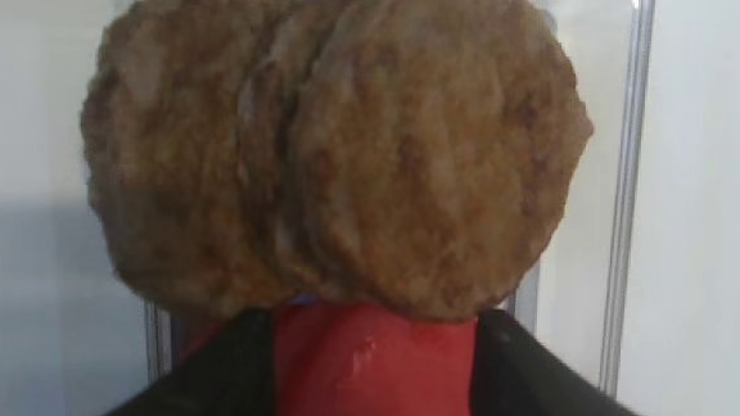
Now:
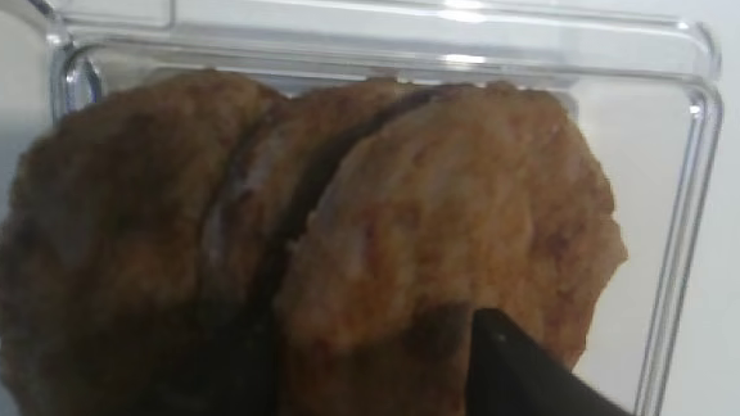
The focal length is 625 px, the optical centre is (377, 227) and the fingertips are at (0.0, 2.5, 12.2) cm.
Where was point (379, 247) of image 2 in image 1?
[365, 78]
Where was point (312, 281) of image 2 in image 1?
[315, 107]
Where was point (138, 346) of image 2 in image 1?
[192, 185]
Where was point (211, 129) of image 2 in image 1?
[242, 18]
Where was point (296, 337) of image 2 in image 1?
[304, 150]
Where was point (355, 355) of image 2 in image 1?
[351, 166]
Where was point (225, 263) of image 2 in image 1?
[256, 122]
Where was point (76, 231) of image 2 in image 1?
[144, 80]
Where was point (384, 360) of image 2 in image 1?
[377, 183]
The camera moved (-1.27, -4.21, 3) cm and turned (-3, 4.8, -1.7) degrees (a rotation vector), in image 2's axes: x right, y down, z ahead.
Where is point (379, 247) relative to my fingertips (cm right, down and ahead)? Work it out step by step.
In image 1: (365, 78)
Lens distortion: small
With the camera's turn undone = (365, 78) rotated by (3, -4.8, 1.7) degrees = (317, 41)
Parallax in y = 41 − 247 = -206 px
Pixels from centre = 41 − 227 = -186 px
Depth = (focal length × move down − pixels from centre × move ahead) / parallax = (625 × (-4.21) − (-186) × 3) / (-206) = (-2631.25 − (-558)) / (-206) = -2073.25 / (-206) = 10.1 cm
Right of the camera = (x − centre x) × depth / focal length = (379 − 377) × 10.1 / 625 = 0.0 cm
Down from the camera = (y − centre y) × depth / focal length = (247 − 227) × 10.1 / 625 = 0.3 cm
From the fingertips = (right, down, depth) − fingertips = (0.0, 0.3, 10.1) − (0.0, 2.5, 12.2) = (0.0, -2.2, -2.1) cm
Between the fingers? no
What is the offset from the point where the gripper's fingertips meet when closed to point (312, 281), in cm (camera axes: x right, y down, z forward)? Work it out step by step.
In image 1: (315, 107)
Lens distortion: small
With the camera's turn undone = (315, 107) rotated by (3, -4.8, 1.7) degrees = (265, 68)
Parallax in y = 68 − 281 = -213 px
Pixels from centre = 68 − 227 = -159 px
Depth = (focal length × move down − pixels from centre × move ahead) / parallax = (625 × (-4.21) − (-159) × 3) / (-213) = (-2631.25 − (-477)) / (-213) = -2154.25 / (-213) = 10.1 cm
Right of the camera = (x − centre x) × depth / focal length = (312 − 377) × 10.1 / 625 = -1.1 cm
Down from the camera = (y − centre y) × depth / focal length = (281 − 227) × 10.1 / 625 = 0.9 cm
From the fingertips = (right, down, depth) − fingertips = (-1.1, 0.9, 10.1) − (0.0, 2.5, 12.2) = (-1.1, -1.6, -2.1) cm
Between the fingers? no
